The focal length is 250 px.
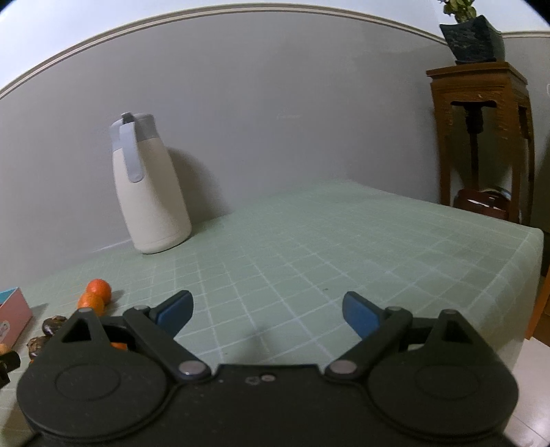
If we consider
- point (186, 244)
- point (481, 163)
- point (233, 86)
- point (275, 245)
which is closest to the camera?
point (275, 245)

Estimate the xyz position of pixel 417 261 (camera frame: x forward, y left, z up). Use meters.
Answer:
(0.261, -0.172, -0.031)

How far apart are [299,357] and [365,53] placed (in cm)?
86.0

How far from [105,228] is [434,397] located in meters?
0.678

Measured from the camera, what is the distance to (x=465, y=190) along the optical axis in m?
0.736

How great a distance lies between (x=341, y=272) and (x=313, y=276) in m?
0.033

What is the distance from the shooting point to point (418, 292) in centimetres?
21.2

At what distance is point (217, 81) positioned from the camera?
541 mm

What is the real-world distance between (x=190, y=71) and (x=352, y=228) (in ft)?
1.702

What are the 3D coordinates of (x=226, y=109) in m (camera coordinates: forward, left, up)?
(0.568, 0.104, 0.303)

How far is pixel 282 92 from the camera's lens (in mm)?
596

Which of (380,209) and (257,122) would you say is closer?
(380,209)

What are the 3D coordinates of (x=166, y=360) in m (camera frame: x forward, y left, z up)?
(0.058, 0.027, -0.033)

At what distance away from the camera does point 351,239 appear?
35.9 centimetres

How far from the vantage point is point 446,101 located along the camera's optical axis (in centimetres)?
60.2

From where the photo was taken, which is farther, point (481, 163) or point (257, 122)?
point (481, 163)

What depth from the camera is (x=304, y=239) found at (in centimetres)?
39.6

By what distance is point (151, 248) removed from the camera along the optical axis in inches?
18.39

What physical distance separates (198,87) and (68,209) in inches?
17.60

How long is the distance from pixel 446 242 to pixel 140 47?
750 millimetres

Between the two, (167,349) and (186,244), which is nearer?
(167,349)

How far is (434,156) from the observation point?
821 millimetres

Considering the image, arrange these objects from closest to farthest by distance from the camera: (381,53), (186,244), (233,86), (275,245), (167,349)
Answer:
(167,349), (275,245), (186,244), (233,86), (381,53)
